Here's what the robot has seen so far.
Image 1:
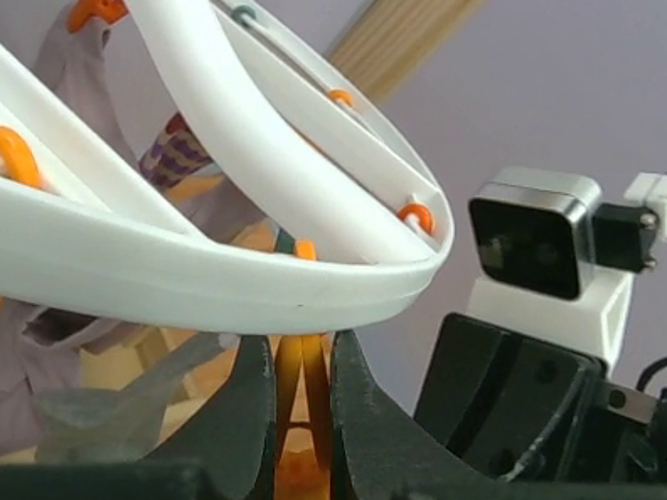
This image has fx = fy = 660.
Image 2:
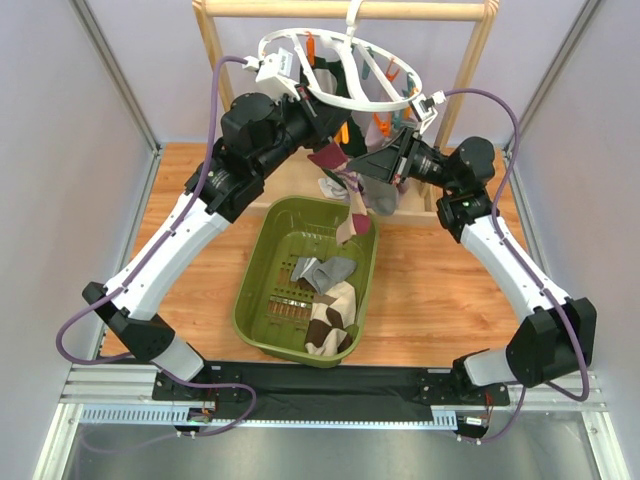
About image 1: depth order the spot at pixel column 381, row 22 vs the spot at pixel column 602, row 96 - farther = the spot at pixel column 602, row 96
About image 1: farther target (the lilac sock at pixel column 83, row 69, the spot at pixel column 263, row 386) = the lilac sock at pixel column 83, row 69
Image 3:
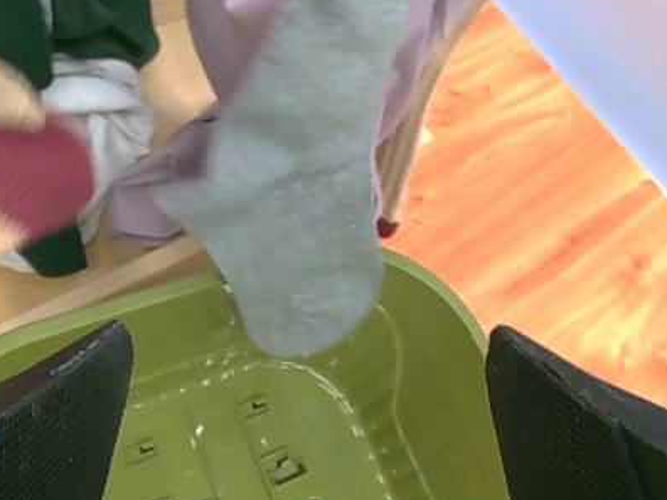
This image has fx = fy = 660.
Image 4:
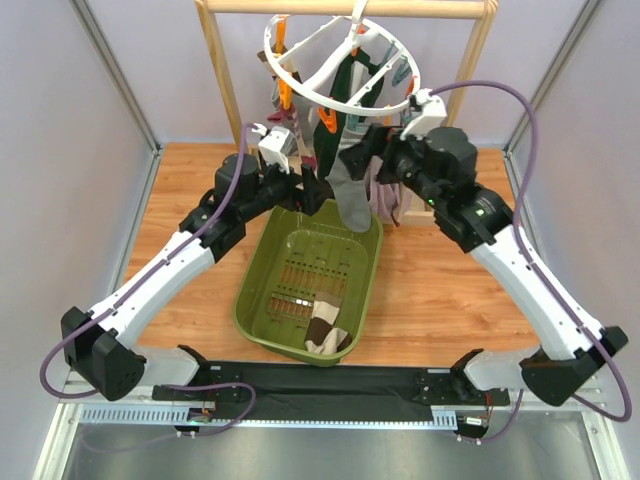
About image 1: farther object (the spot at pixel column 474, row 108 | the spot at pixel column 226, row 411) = the spot at pixel column 474, row 108
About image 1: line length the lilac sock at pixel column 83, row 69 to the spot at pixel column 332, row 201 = 27.9 cm
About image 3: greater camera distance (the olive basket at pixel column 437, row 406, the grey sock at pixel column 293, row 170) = the olive basket
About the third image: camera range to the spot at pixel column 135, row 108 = 46.2 cm
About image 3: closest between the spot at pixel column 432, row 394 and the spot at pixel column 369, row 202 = the spot at pixel column 369, row 202
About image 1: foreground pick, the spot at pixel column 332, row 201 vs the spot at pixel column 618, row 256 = the spot at pixel column 332, row 201
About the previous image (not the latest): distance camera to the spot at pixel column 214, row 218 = 23.6 cm
